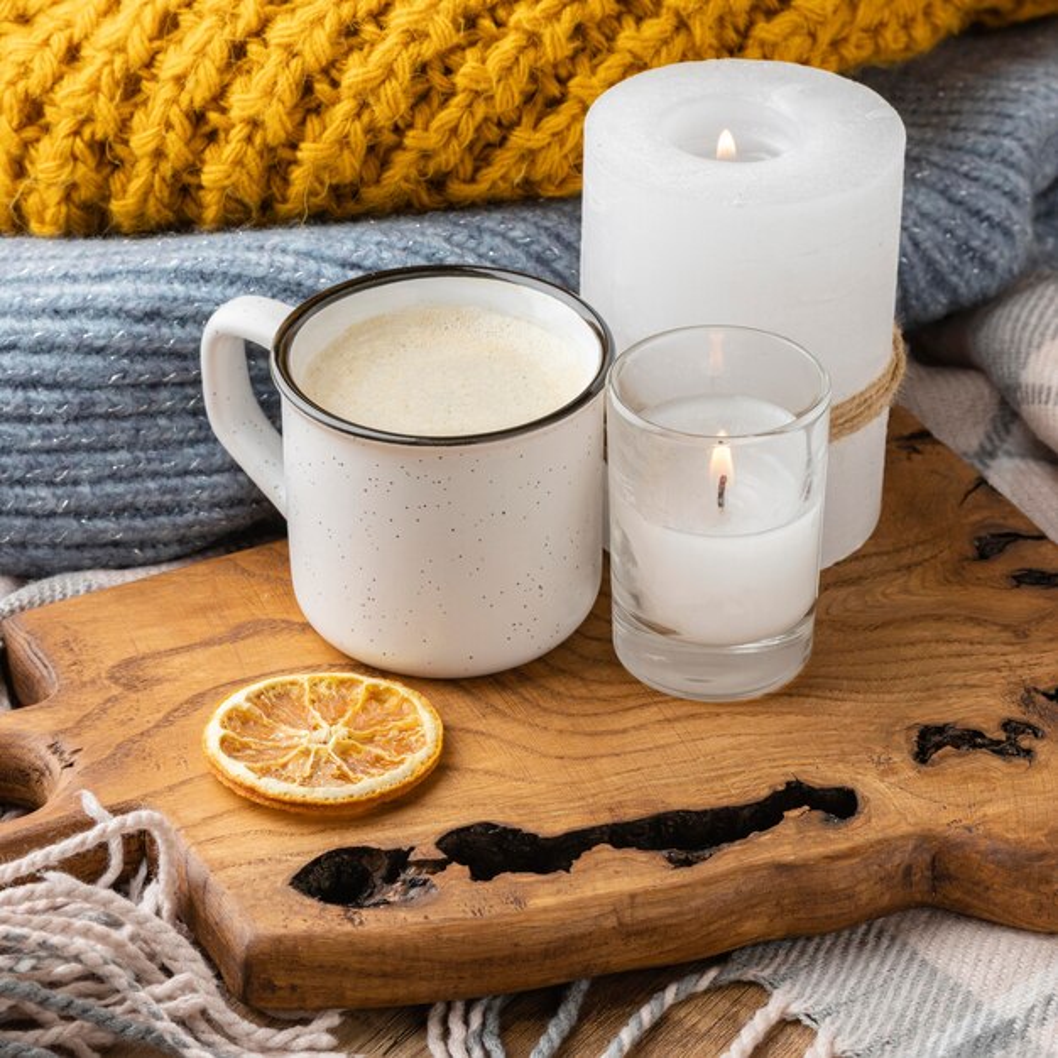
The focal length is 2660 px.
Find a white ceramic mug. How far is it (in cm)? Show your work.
Pixel: (414, 496)
Edge pixels: (249, 299), (563, 638)
Apparent size = √((563 − 249)² + (638 − 299)²) = 462 px
Real size ≈ 11.7 cm
Distance from the camera = focal length × real size / apparent size = 2660 × 11.7 / 462 = 67.4 cm
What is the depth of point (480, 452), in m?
0.648
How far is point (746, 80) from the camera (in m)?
0.706
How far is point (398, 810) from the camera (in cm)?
64.9
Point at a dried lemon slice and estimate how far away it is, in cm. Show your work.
Pixel: (323, 741)
Edge pixels: (203, 744), (441, 737)
Apparent size = √((441 − 203)² + (744 − 737)²) = 238 px
Real size ≈ 5.9 cm
Distance from the camera = focal length × real size / apparent size = 2660 × 5.9 / 238 = 65.9 cm
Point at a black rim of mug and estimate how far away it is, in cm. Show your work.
Pixel: (433, 272)
Edge pixels: (271, 357), (612, 343)
Apparent size = √((612 − 271)² + (357 − 343)²) = 341 px
Real size ≈ 8.6 cm
Distance from the camera = focal length × real size / apparent size = 2660 × 8.6 / 341 = 67.1 cm
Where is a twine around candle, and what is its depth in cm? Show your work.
Pixel: (871, 394)
Edge pixels: (834, 440), (906, 347)
Apparent size = √((906 − 834)² + (440 − 347)²) = 118 px
Real size ≈ 3.2 cm
Distance from the camera = focal length × real size / apparent size = 2660 × 3.2 / 118 = 72.1 cm
